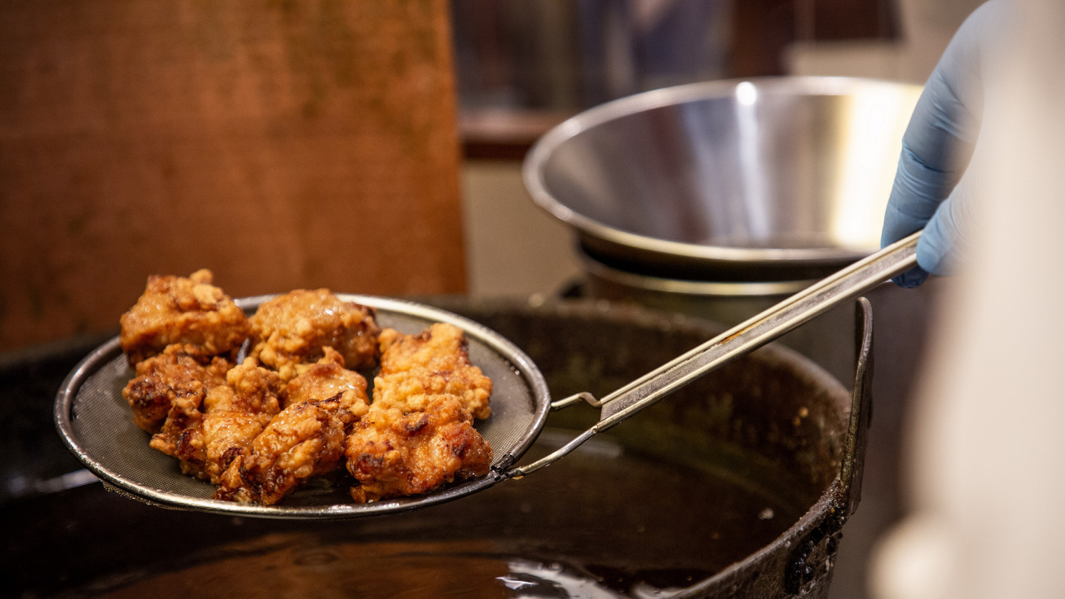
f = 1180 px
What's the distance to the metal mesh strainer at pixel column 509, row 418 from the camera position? ~539 millimeters
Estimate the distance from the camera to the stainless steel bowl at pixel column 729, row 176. ~868 millimeters
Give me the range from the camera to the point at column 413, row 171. ~935 millimeters
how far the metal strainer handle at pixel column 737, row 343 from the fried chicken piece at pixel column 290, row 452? ~189 millimeters
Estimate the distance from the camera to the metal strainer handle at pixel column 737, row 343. ~485 millimeters
